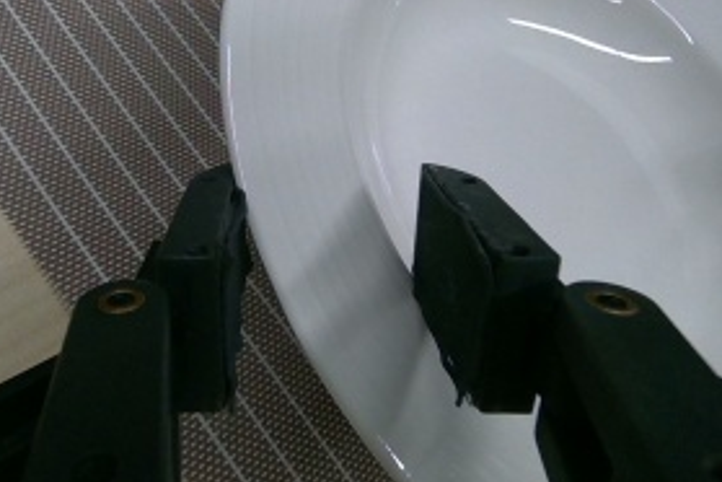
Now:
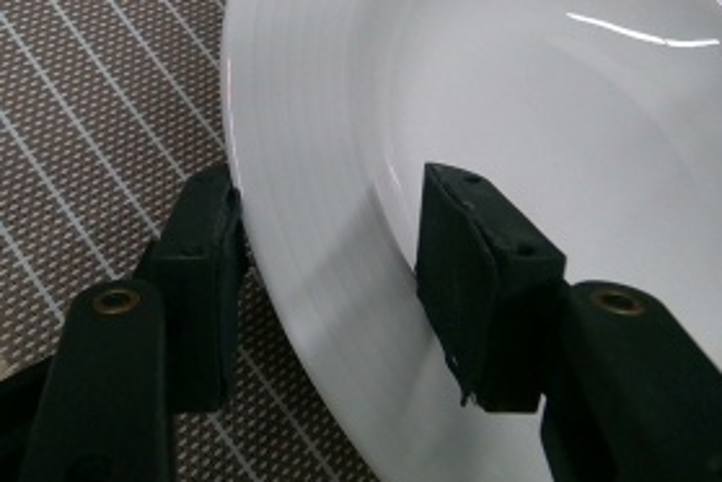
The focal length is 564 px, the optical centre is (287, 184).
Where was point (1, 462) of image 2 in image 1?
on the gripper
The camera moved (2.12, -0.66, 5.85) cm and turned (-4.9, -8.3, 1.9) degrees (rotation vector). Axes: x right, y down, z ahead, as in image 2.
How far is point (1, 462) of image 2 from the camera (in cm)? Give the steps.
Same point in image 1: it moves with the camera, so can't triangulate
Depth by eye ≈ 6.2 cm
